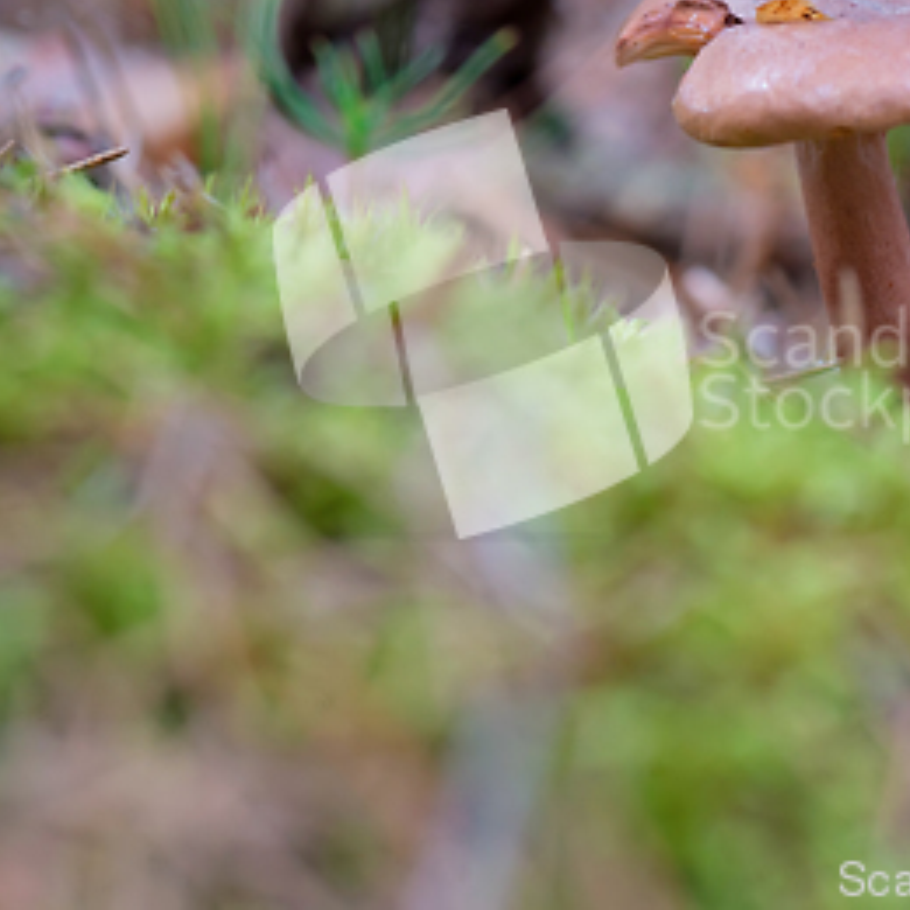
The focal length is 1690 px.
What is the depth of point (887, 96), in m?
0.217
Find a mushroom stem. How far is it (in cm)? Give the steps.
Position in the image: (866, 250)
Edges: (834, 138), (908, 379)
Apparent size = √((908 - 834)² + (379 - 138)²) = 252 px
Real size ≈ 3.9 cm
Distance from the camera = focal length · real size / apparent size = 1690 · 3.9 / 252 = 26.2 cm
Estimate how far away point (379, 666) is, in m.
0.151
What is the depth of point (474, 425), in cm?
17.4
